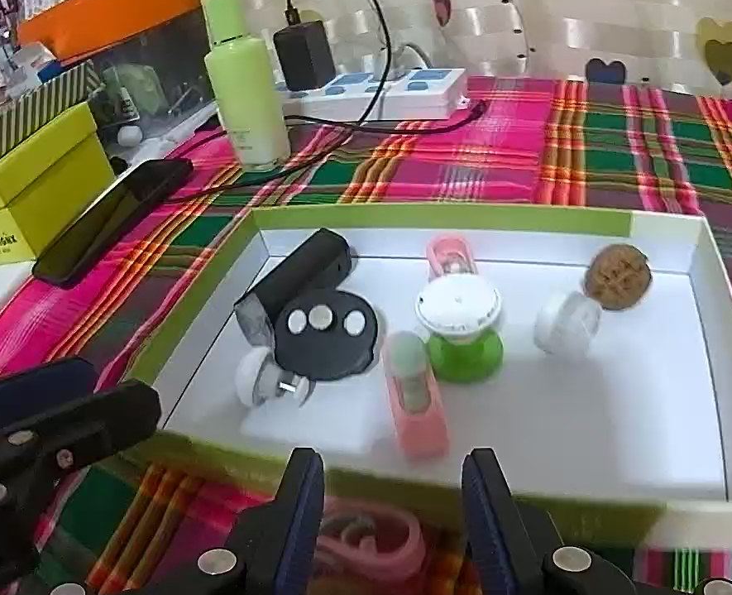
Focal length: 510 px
Q: how far away is the point at <657, 429> from the point at <239, 213>
[mm]
A: 301 mm.
Q: Can you estimate how far the point at <451, 107> is from the point at <451, 329> in mm?
A: 295 mm.
Q: What's the depth to the point at <148, 117> in mm?
A: 569 mm.
Q: Now find how far the point at <14, 290> is from the point at <89, 174>. [mm]
A: 152 mm.
Q: From the viewpoint of this shot, is the point at <451, 107> under 700 mm away? Return a boolean.
A: True
Q: What is the depth value of the point at <14, 290> in mm?
A: 372 mm.
Q: What depth would a depth sensor at the camera report for the point at <89, 174> in mm?
A: 463 mm.
